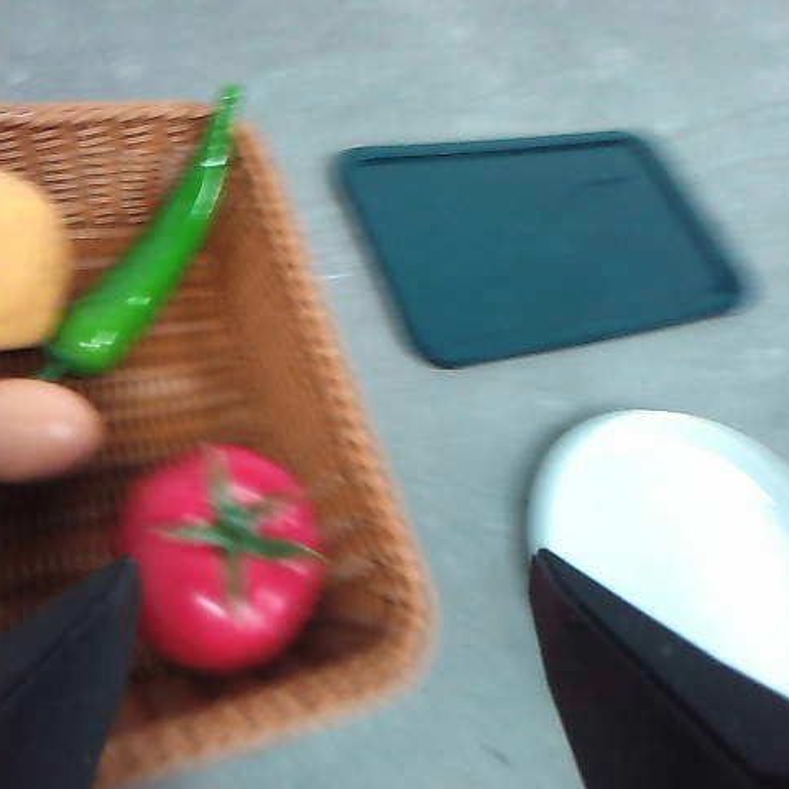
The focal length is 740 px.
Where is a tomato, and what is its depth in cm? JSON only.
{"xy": [217, 526], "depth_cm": 27.1}
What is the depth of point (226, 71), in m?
0.498
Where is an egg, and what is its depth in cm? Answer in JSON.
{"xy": [5, 428], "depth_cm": 29.7}
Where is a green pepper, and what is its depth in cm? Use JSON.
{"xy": [112, 316], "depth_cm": 34.0}
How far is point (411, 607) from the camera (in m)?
0.285
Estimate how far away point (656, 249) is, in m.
0.517
